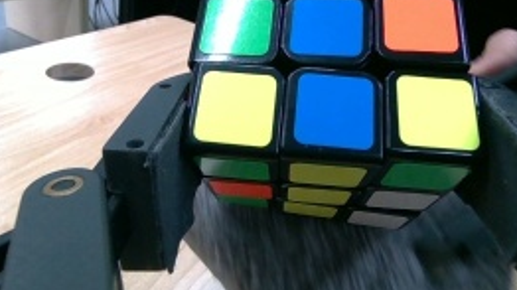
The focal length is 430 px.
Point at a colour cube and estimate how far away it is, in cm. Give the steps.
Pixel: (334, 135)
Edges: (191, 69), (475, 85)
Size in pixels = sqrt((475 - 191)^2 + (85 - 69)^2) = 284 px
Real size: about 5.9 cm
Depth = focal length * real size / size in pixels = 430 * 5.9 / 284 = 8.9 cm
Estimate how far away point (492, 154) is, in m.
0.080
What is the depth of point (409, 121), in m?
0.084
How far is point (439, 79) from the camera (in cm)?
8.8
